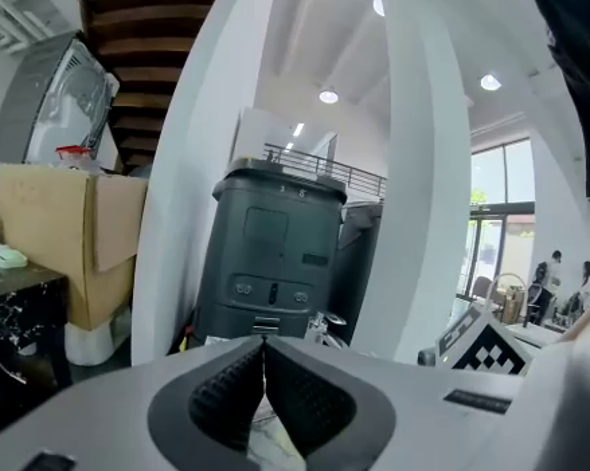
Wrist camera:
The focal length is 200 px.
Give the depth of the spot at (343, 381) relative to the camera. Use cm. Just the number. 6.5
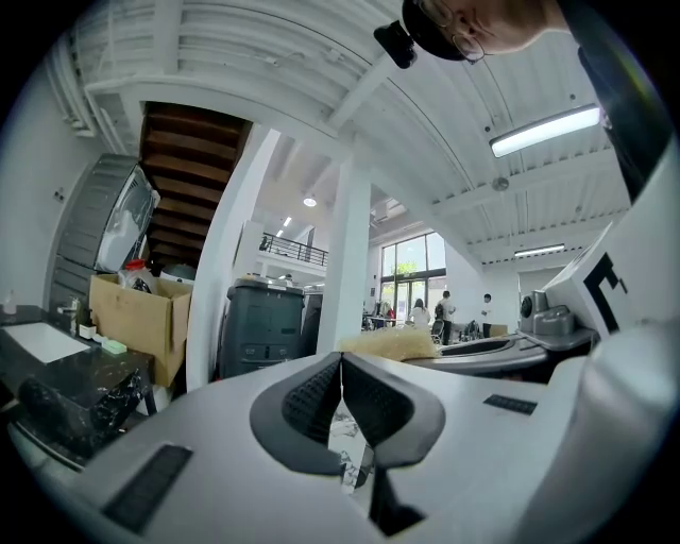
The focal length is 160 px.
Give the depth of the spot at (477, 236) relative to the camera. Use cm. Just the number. 286.5
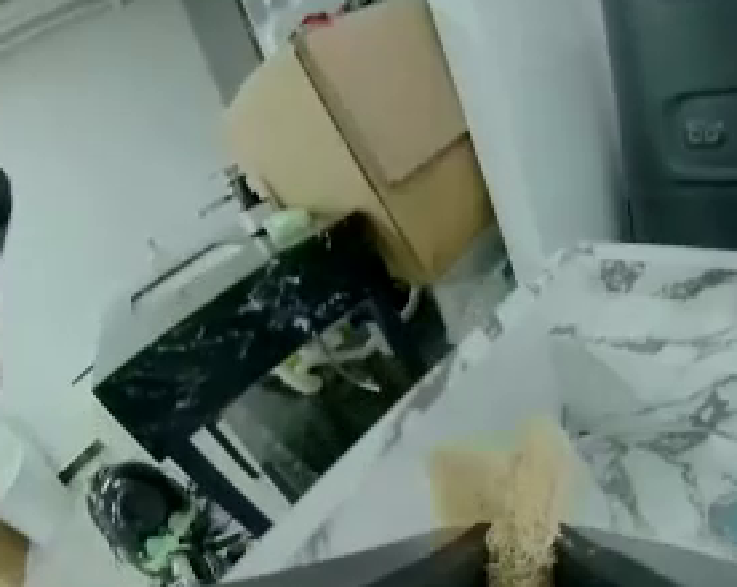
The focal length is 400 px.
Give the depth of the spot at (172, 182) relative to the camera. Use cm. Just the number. 274.0
